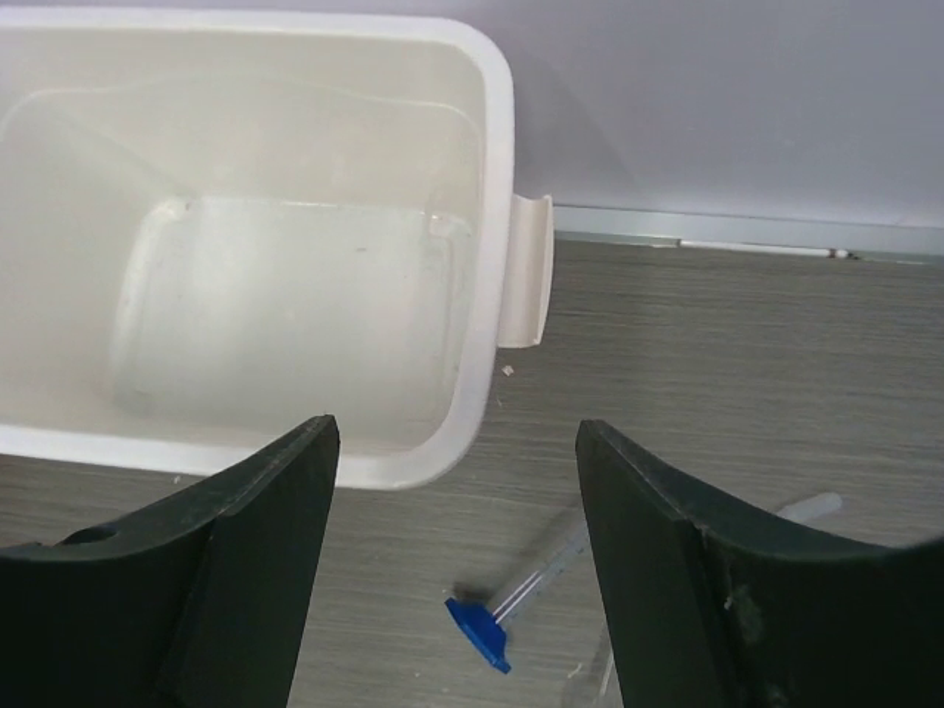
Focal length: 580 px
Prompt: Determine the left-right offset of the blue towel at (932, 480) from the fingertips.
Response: Not found.

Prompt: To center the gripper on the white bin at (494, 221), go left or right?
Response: Right.

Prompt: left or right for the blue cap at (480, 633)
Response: Right.

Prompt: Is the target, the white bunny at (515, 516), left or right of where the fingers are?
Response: Not in the image.

